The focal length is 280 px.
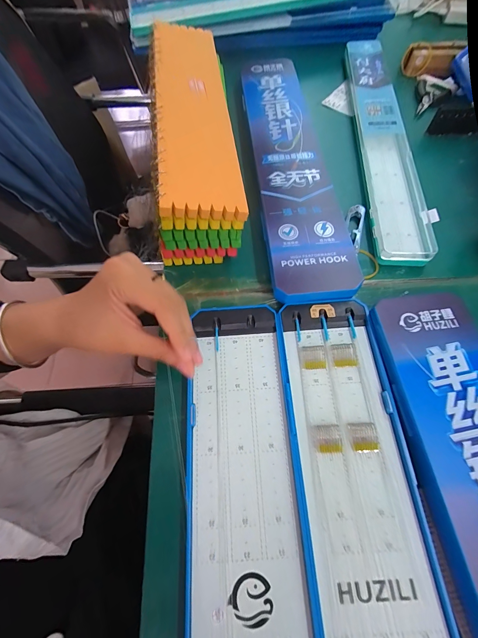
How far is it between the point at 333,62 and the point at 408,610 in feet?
2.45

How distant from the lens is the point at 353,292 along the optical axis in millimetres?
281

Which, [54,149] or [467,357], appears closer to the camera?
[467,357]

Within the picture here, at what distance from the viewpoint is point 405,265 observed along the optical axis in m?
0.32

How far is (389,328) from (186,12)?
0.62 metres

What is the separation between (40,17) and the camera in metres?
0.98

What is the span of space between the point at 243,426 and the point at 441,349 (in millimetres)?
186

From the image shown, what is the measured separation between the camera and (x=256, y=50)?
1.687 ft

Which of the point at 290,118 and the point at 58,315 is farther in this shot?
the point at 290,118

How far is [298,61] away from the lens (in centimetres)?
52.4

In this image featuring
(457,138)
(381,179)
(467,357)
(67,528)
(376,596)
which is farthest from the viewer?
(457,138)

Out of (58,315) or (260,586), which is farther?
(58,315)

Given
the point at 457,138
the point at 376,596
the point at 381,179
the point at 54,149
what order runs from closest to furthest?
the point at 376,596
the point at 381,179
the point at 457,138
the point at 54,149

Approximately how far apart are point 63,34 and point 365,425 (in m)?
1.67

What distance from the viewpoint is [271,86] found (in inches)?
17.33

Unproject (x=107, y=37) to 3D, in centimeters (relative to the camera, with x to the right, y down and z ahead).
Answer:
(-53.8, -114.8, 116.5)

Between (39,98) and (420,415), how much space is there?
0.99m

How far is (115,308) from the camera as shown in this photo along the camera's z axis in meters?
0.21

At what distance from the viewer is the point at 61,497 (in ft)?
1.10

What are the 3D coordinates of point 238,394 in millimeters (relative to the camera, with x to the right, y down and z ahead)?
(-1, 69, 258)

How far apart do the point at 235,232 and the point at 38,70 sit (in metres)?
0.74

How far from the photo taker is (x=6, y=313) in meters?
0.26

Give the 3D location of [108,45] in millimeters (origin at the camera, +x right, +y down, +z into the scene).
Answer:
(-546, -1141, 1190)
